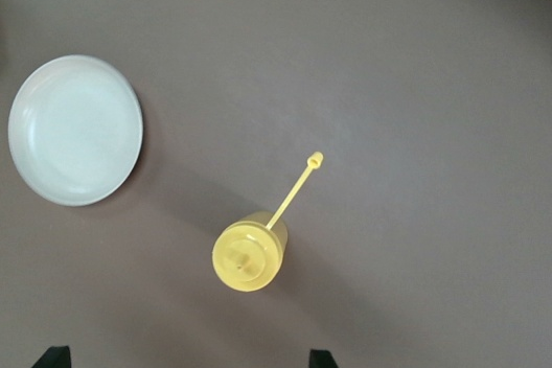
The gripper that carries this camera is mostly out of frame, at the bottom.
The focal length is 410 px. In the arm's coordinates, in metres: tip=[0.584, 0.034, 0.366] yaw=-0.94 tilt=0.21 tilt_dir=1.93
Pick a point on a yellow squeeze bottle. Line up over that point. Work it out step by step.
Yellow squeeze bottle: pixel (249, 251)
Spot straight below the gripper: (251, 265)
Error right in the image ≈ -0.001 m
Error up in the image ≈ 0.013 m
Image right, in the arm's axes = (cos(yaw), sin(yaw)) = (cos(-0.94), sin(-0.94)) = (0.590, -0.808)
Image up, in the arm's axes = (-sin(yaw), cos(yaw)) = (0.808, 0.590)
Move = error right · image right + error up · image up = -0.001 · (0.590, -0.808) + 0.013 · (0.808, 0.590) = (0.010, 0.008) m
Goal = tip + move = (0.584, 0.034) + (0.010, 0.008) = (0.594, 0.042) m
Distance to move = √(0.010² + 0.008²) = 0.013 m
Lined up before moving (within 0.02 m)? 0.013 < 0.02, so yes
